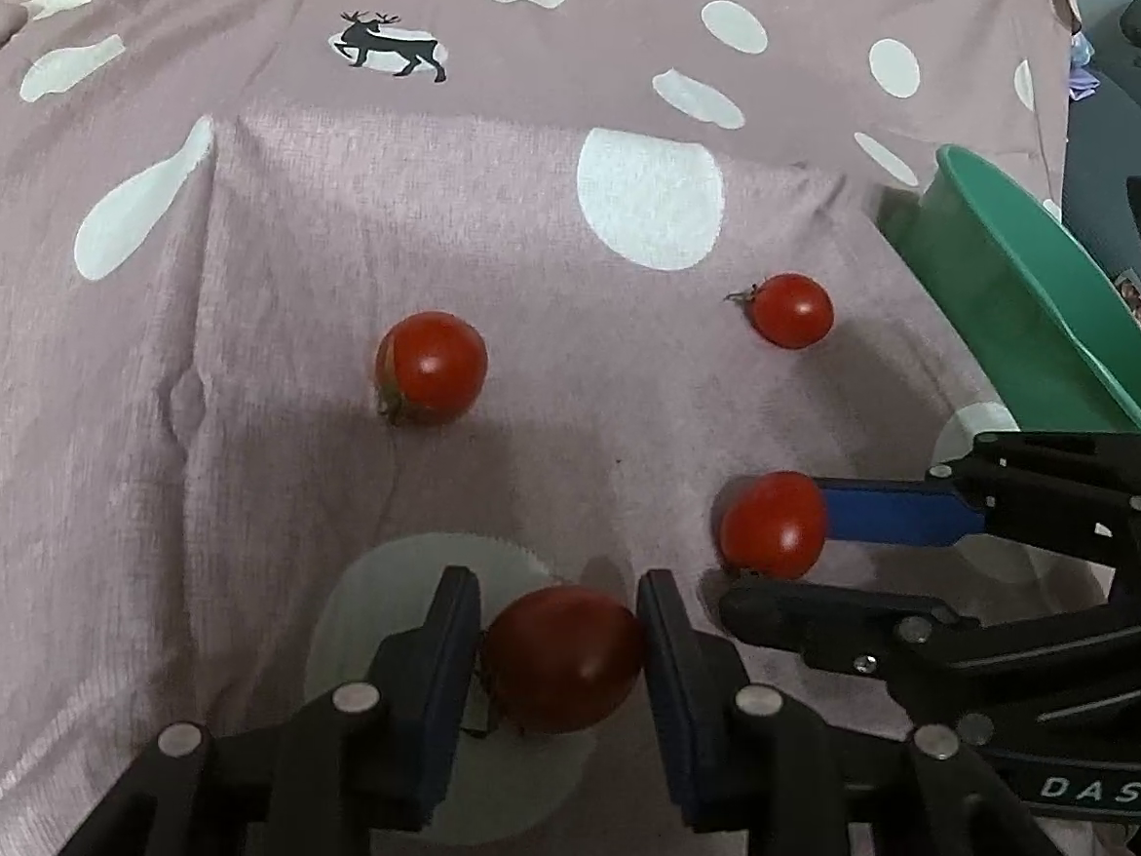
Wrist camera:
Prompt: Gust hitting the green bowl at x=1052, y=333 on its centre-facing side: would it move left or right in the photo?
[A] right
[B] left
Response: [A] right

Prompt: Does hugging the right side of the frame give less or more clearance from the green bowl at x=1052, y=333 than hugging the left side?
[A] more
[B] less
Response: [B] less

